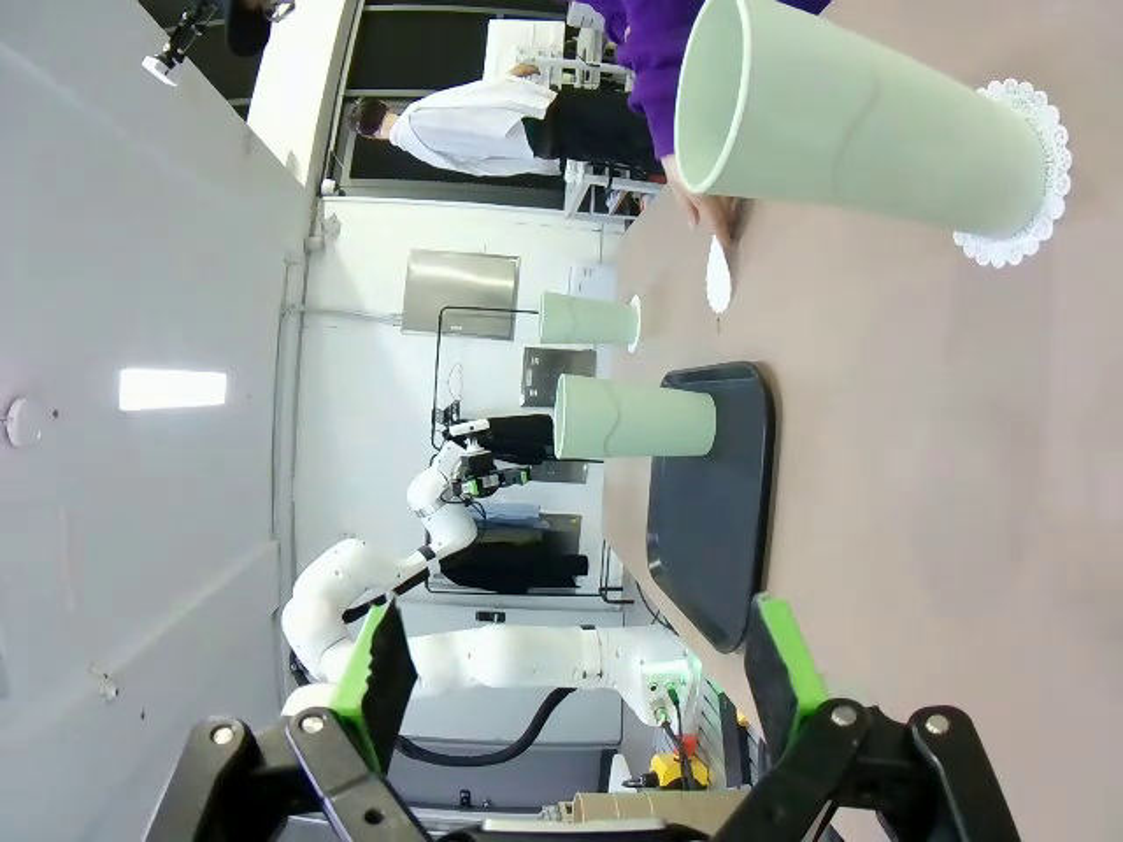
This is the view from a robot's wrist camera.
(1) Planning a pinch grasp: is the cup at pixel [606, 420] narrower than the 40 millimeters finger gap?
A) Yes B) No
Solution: B
